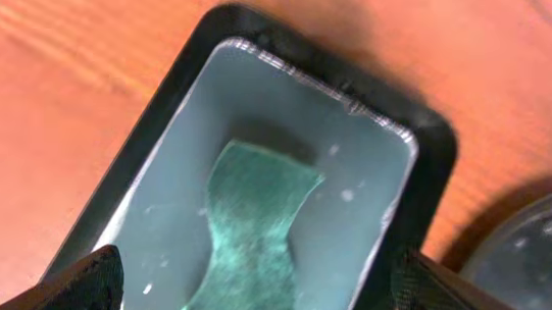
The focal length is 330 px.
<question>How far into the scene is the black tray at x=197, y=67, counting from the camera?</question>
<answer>Seen from the camera, the black tray at x=197, y=67 lies at a depth of 23.0 cm.</answer>
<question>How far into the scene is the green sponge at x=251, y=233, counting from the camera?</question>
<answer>Seen from the camera, the green sponge at x=251, y=233 lies at a depth of 20.0 cm.</answer>
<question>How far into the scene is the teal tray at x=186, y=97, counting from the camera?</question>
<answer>Seen from the camera, the teal tray at x=186, y=97 lies at a depth of 22.9 cm.</answer>
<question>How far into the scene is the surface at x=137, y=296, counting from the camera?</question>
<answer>Seen from the camera, the surface at x=137, y=296 lies at a depth of 21.0 cm.</answer>
